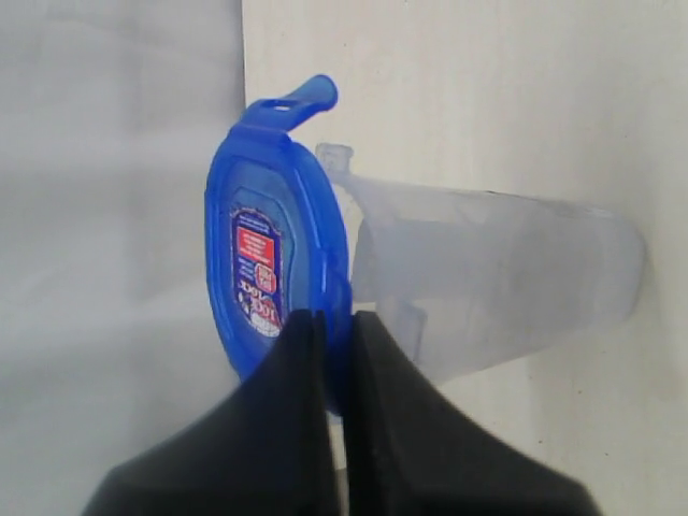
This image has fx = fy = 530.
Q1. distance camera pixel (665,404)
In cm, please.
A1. 23.5 centimetres

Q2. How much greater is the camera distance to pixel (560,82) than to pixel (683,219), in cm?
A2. 4.1 centimetres

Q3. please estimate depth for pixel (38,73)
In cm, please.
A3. 42.5 centimetres

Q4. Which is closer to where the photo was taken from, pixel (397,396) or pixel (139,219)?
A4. pixel (397,396)

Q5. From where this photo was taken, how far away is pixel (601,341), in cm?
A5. 25.7 centimetres

